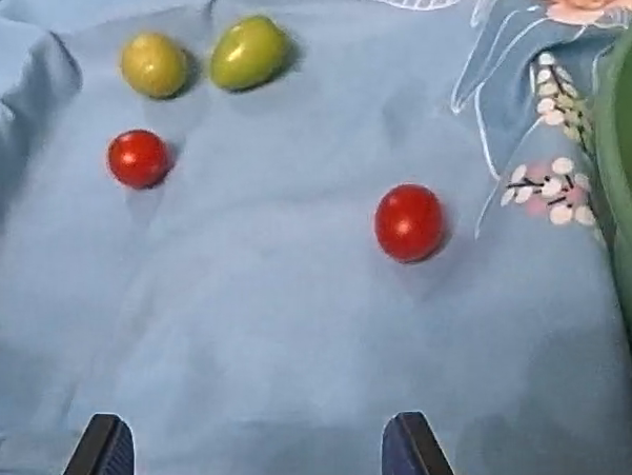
**Question:** If this photo were flipped left-to-right, would the green fruit @ (x=251, y=50) appear to the left or right of the red tomato @ (x=409, y=216)?
**Answer:** right

**Question:** In pixel coordinates, is x of the green fruit @ (x=251, y=50) minus x of the red tomato @ (x=409, y=216) negative or positive?
**Answer:** negative

**Question:** Counting pixel rows from the top of the image, which of the red tomato @ (x=409, y=216) or the green fruit @ (x=251, y=50) has the higher row index?
**Answer:** the red tomato

